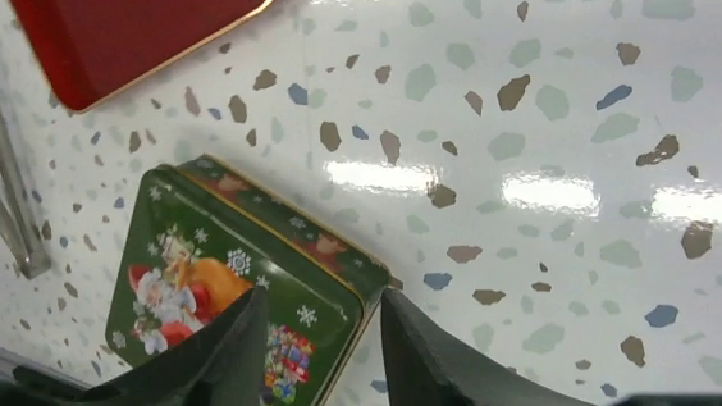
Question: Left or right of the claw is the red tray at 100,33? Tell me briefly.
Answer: Confirmed: left.

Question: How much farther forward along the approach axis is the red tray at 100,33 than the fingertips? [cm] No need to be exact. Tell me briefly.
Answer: About 27 cm along the axis.

